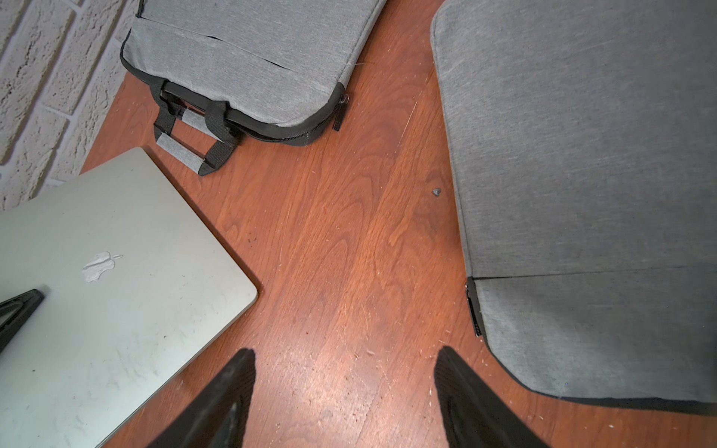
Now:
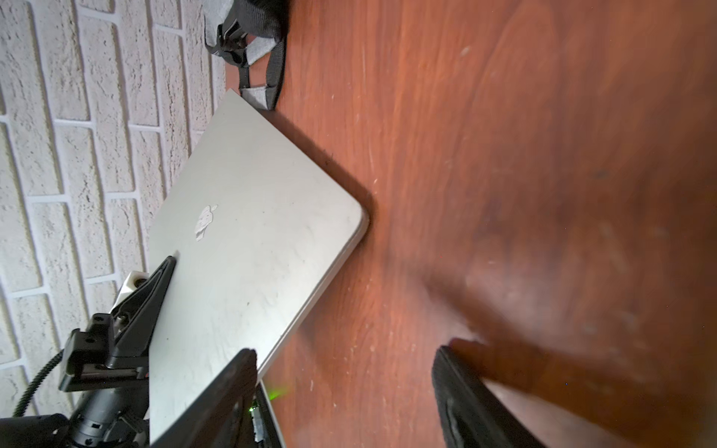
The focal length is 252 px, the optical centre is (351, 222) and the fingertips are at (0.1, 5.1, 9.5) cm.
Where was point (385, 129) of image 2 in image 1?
[291, 245]
